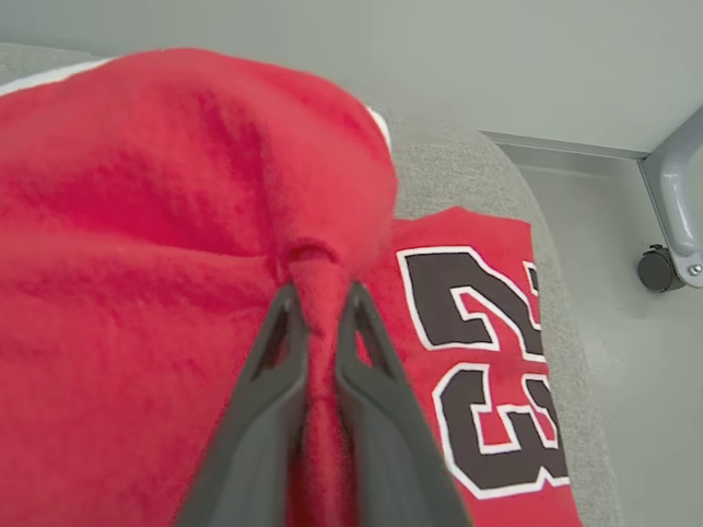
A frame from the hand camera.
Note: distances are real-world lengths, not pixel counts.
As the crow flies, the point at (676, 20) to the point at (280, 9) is 42.8 cm.
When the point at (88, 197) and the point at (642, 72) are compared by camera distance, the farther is the point at (642, 72).
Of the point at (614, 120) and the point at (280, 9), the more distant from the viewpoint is the point at (614, 120).
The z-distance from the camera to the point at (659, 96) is 69.1 cm.
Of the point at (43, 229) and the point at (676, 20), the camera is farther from the point at (676, 20).
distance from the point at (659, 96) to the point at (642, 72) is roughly 4.1 cm
